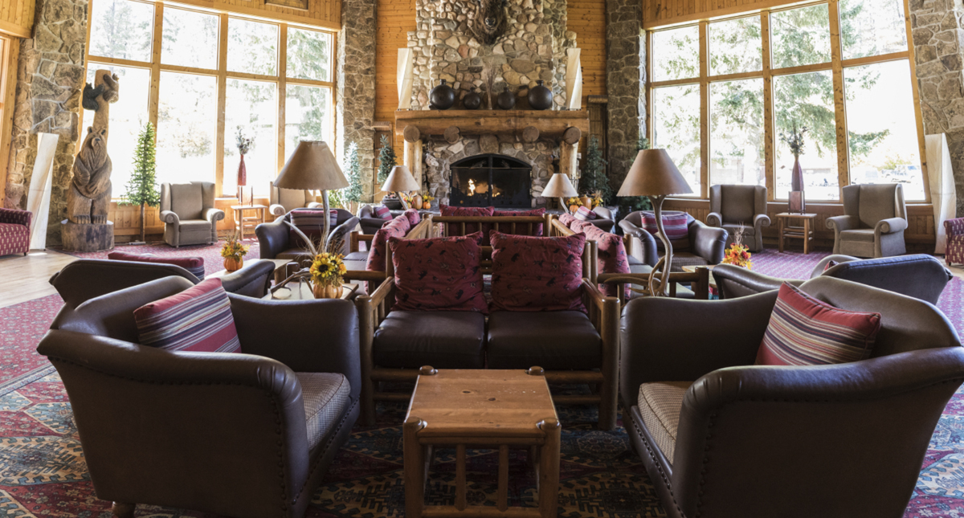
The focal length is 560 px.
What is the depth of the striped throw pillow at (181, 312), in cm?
196.0
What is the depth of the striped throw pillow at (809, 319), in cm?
180.6
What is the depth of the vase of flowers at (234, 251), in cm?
425.8
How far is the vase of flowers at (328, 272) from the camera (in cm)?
297.5
